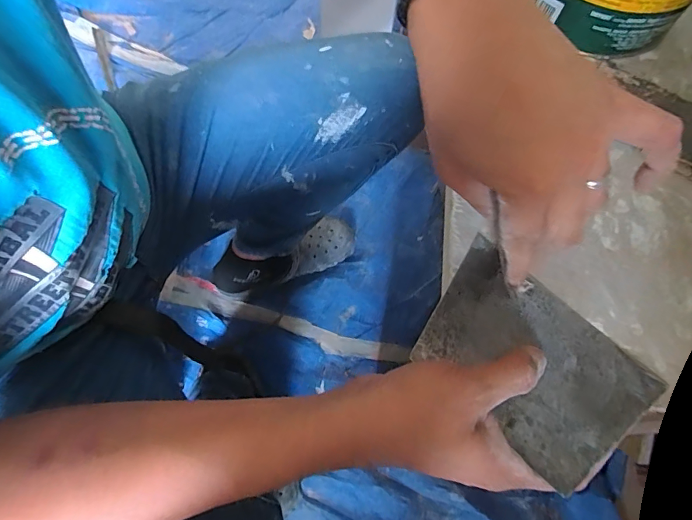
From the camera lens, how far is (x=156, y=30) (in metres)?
1.05

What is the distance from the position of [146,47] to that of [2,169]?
0.99 metres

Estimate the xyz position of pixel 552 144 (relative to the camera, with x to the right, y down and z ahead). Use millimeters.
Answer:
(92, -52, 189)

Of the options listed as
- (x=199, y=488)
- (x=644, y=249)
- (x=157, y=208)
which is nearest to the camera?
(x=199, y=488)

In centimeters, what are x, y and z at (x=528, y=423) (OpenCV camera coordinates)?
(10.7, 9.5, 24.8)

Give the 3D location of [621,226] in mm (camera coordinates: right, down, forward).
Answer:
(197, -24, 305)

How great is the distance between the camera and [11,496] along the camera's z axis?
0.23 metres

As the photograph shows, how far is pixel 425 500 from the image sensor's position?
2.267 feet

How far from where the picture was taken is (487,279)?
28.1 cm

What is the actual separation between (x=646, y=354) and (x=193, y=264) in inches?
29.03

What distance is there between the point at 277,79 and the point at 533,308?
32.8 centimetres

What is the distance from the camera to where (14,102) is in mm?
213

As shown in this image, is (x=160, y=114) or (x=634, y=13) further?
(x=160, y=114)

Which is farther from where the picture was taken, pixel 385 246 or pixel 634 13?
pixel 385 246

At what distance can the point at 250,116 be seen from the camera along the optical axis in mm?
440

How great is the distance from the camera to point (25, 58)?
0.22 meters

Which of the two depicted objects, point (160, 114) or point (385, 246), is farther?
point (385, 246)

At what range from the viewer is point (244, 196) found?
19.22 inches

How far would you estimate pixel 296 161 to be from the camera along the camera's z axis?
0.47 metres

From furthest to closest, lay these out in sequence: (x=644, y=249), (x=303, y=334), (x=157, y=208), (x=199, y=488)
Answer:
1. (x=303, y=334)
2. (x=157, y=208)
3. (x=644, y=249)
4. (x=199, y=488)

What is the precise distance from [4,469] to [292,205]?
38.0cm

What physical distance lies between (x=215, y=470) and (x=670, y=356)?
11.31 inches

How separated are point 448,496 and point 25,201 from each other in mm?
693
